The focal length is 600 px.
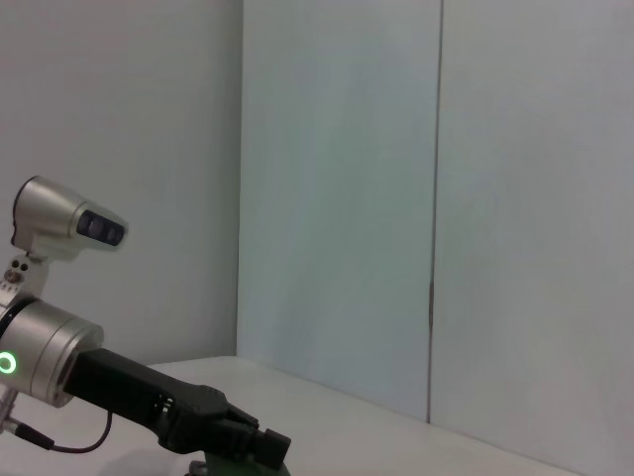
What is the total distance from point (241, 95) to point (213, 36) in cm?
9.7

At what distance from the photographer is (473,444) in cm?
61.1

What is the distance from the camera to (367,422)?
0.671m

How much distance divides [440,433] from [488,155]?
0.974 feet

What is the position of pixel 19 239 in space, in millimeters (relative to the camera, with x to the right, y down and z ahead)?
(-220, 0, 437)

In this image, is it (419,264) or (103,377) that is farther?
(419,264)

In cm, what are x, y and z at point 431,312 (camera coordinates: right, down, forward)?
(11.9, 8.1, 66.4)

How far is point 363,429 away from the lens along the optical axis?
649mm

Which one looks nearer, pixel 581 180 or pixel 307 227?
pixel 581 180

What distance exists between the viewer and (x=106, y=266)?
84.8 cm

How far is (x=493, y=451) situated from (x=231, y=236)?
54.3cm

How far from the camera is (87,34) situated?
0.792m

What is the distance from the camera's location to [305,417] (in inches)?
26.79

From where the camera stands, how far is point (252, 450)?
42.3cm

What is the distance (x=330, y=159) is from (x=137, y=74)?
30.1cm

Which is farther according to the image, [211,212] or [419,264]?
[211,212]

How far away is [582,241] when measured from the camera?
53.0 cm

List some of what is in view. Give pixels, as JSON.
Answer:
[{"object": "green case", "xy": [210, 466]}]
